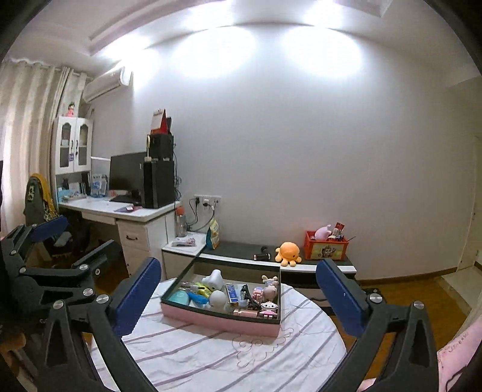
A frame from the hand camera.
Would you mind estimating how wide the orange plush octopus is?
0.15 m

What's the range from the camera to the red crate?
1.24 m

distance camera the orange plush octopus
1.21 m

